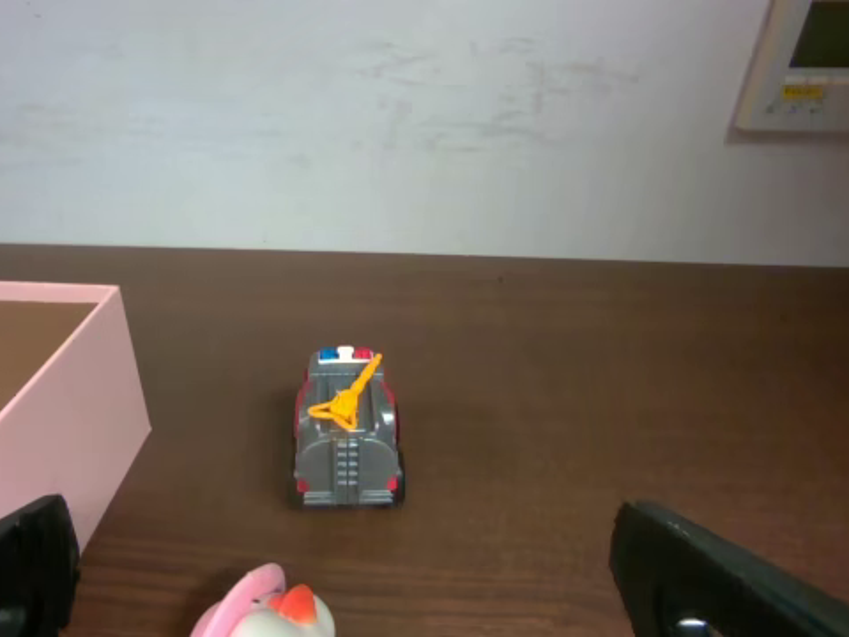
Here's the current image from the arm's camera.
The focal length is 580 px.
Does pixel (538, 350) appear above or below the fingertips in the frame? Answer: Pixel (538, 350) appears above the fingertips in the frame.
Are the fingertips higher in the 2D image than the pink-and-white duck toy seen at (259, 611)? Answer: Yes.
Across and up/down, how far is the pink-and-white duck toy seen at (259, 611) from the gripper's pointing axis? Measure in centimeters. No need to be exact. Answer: The in-plane displacement from the gripper axis to the pink-and-white duck toy seen at (259, 611) amounts to 4 cm left and 12 cm down.
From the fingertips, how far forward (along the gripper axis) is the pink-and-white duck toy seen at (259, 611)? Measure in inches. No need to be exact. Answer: Along where the gripper points, the separation between its tips and the pink-and-white duck toy seen at (259, 611) is 3 in.
